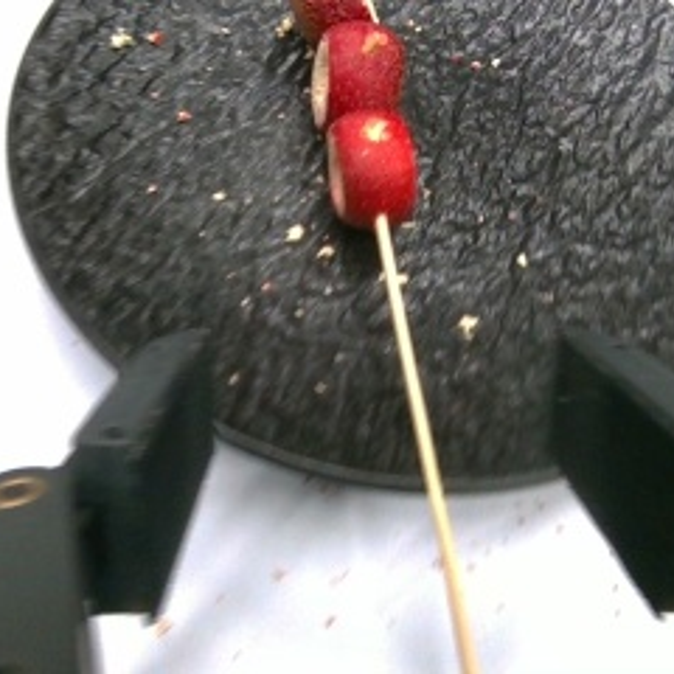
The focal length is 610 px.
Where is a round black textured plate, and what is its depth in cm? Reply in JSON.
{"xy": [596, 214], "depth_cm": 17.2}
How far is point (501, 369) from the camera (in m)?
0.147
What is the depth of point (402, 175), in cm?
15.3
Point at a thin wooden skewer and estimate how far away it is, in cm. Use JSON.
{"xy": [428, 450], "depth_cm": 12.5}
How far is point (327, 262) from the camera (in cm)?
15.8
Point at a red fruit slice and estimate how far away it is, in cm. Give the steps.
Pixel: (355, 82)
Edges: (313, 75), (402, 75)
Apparent span = 402 - 313 = 89 px
Physical span ≈ 2.5 cm
Distance from the camera = focal length · physical span / apparent span = 610 · 2.5 / 89 = 17.1 cm
